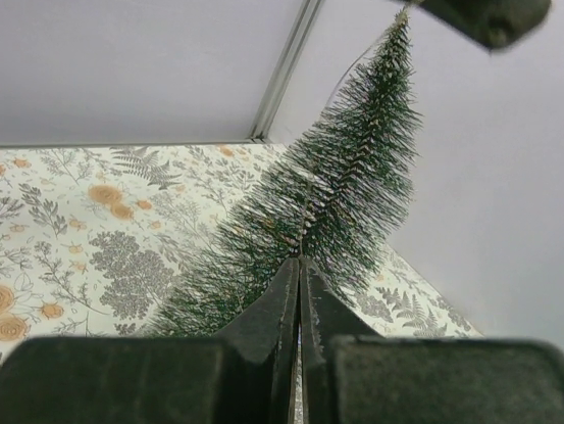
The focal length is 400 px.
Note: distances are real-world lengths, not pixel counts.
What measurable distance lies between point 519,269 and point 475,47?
377mm

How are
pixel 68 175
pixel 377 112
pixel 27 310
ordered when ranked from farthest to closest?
1. pixel 68 175
2. pixel 27 310
3. pixel 377 112

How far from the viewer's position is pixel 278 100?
96.6 cm

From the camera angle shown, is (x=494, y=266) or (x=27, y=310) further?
(x=494, y=266)

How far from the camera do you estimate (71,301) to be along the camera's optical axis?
1.455 feet

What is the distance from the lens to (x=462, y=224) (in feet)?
2.31

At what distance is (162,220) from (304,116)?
1.501 feet

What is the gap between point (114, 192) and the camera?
0.61 m

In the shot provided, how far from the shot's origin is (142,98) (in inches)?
30.25

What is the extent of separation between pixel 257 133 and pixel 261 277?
79.1cm

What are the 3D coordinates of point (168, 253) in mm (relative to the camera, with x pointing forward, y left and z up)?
(556, 155, -58)

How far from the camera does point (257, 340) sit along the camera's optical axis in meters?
0.08

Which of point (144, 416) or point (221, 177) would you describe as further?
point (221, 177)

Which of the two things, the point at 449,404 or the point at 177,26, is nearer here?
the point at 449,404

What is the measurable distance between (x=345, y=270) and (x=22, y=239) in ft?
1.35

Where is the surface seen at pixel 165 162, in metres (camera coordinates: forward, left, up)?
(0.722, 0.206, 0.087)

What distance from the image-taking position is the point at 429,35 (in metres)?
0.70

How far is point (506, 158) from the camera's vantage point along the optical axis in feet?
2.10

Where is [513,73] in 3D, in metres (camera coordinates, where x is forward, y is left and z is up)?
(0.627, -0.375, 0.225)

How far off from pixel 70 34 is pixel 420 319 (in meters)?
0.72

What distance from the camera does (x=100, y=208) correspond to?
0.57 metres

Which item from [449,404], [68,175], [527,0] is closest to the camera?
[449,404]

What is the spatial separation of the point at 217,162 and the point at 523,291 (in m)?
0.60
